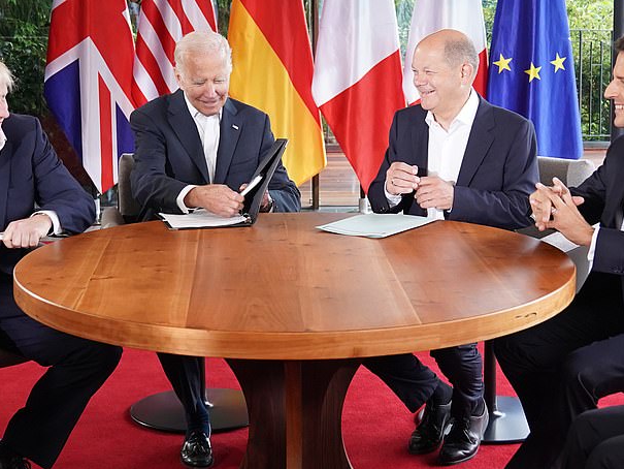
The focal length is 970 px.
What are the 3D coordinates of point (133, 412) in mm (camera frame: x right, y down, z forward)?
(-649, 647, 3510)

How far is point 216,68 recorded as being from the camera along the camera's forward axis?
3294 mm

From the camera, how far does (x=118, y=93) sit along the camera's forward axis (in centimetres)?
575

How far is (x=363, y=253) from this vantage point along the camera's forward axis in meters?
2.46

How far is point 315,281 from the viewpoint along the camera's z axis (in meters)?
2.12

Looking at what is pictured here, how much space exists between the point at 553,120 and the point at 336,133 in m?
1.16

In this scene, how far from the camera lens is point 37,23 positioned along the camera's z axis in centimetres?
702

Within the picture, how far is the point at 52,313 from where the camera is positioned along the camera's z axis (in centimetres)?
192

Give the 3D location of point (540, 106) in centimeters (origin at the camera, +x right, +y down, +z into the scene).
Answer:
(121, -67, 522)

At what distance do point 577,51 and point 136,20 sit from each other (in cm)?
304

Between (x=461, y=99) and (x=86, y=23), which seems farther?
(x=86, y=23)

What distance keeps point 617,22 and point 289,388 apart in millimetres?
4614

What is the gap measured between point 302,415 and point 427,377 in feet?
2.23

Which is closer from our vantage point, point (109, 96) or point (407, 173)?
point (407, 173)

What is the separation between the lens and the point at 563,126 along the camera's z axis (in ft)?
17.1

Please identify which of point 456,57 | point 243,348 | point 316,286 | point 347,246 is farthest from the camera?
point 456,57

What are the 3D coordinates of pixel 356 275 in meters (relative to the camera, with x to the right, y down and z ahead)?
(0.10, 0.09, 2.18)

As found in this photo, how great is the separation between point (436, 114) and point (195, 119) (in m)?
0.84

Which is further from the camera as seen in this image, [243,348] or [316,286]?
[316,286]

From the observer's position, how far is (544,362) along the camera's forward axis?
8.94 feet

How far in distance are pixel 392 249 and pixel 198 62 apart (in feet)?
3.77

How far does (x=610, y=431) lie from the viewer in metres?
2.03

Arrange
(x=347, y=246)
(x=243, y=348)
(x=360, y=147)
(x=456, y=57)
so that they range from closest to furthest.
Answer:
1. (x=243, y=348)
2. (x=347, y=246)
3. (x=456, y=57)
4. (x=360, y=147)
